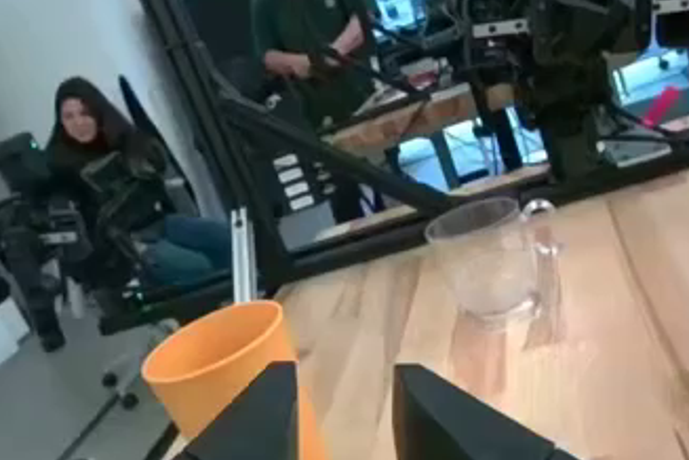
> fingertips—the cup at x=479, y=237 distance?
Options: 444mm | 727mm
444mm
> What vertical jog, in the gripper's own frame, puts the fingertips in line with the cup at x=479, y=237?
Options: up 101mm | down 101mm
down 101mm
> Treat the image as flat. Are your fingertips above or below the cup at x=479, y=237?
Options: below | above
below
